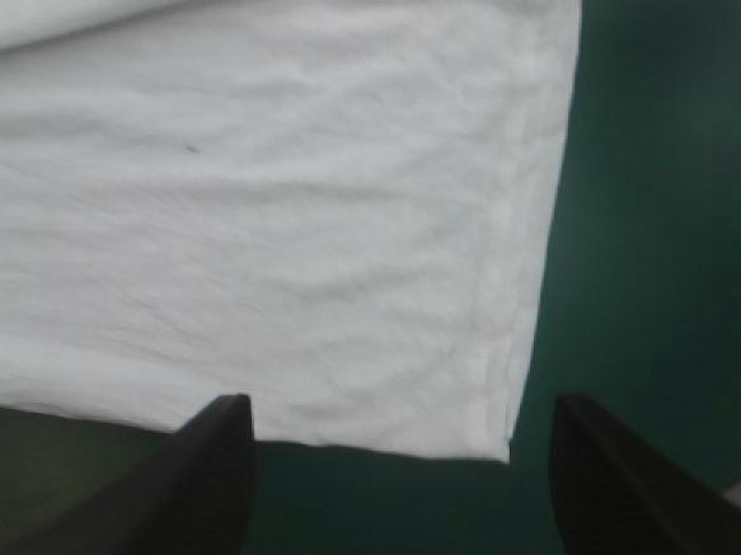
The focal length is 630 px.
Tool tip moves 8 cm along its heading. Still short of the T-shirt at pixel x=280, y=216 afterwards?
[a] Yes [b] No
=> a
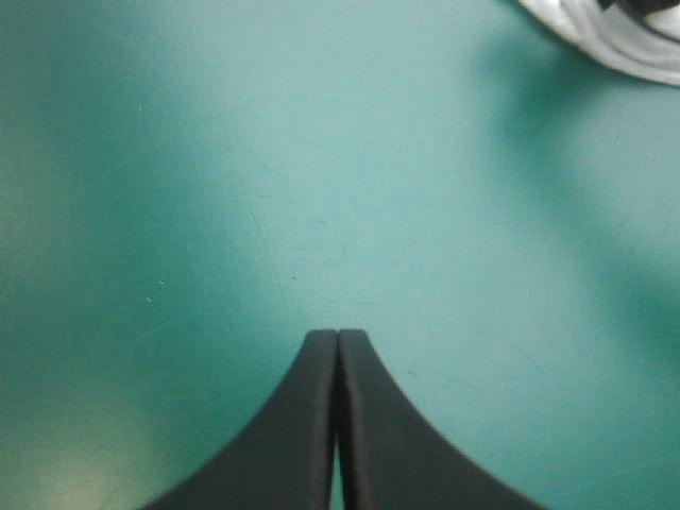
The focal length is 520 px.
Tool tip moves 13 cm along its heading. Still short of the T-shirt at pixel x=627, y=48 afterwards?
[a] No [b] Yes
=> b
